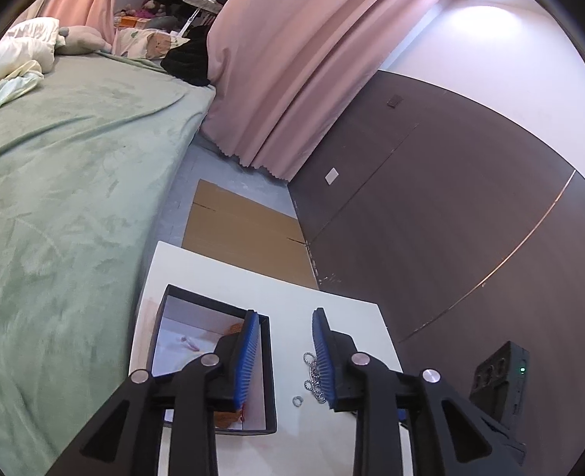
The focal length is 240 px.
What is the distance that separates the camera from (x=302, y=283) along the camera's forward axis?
114.8 cm

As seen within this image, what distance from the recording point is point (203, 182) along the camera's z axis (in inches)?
49.50

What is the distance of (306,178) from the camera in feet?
5.47

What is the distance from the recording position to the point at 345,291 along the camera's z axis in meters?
1.04

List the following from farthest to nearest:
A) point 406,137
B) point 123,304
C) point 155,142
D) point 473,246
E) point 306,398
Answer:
point 406,137, point 473,246, point 155,142, point 306,398, point 123,304

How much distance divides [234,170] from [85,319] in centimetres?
152.7

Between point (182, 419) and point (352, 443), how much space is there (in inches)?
11.67

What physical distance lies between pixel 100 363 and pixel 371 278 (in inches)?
37.56

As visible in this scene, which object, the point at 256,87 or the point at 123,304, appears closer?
the point at 123,304

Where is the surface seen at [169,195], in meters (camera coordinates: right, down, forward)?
(-0.582, -0.210, 1.018)

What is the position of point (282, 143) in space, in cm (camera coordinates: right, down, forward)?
(-6.3, -65.3, 155.7)

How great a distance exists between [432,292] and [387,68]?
1.56m

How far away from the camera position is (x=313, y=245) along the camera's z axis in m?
1.35

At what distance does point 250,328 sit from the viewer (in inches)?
3.88

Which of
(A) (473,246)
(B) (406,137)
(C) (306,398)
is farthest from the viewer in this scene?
(B) (406,137)

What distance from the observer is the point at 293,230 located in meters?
1.45

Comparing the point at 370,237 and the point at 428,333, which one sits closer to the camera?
the point at 428,333

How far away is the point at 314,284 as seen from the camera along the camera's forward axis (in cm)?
120.4

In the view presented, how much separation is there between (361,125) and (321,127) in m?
0.30

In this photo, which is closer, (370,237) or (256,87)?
(370,237)

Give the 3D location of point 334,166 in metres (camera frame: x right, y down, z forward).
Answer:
(0.264, -0.451, 1.430)

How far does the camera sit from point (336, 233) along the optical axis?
1.23m

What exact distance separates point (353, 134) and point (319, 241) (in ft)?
2.33
